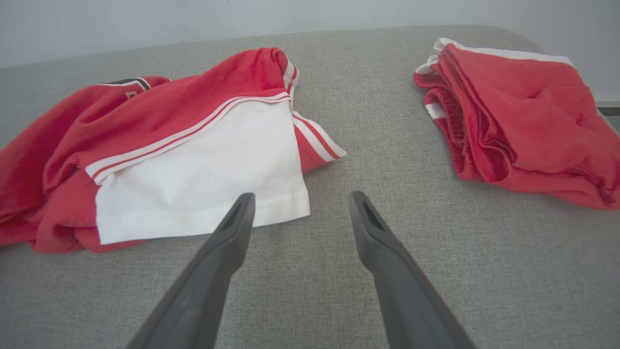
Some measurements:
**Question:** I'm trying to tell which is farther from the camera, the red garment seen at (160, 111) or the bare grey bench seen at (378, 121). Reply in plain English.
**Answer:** the bare grey bench

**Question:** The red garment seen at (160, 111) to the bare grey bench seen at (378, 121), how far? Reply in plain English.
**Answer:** Straight line: 18.3 cm.

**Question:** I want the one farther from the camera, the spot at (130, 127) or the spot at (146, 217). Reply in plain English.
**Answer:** The spot at (130, 127) lies farther out.

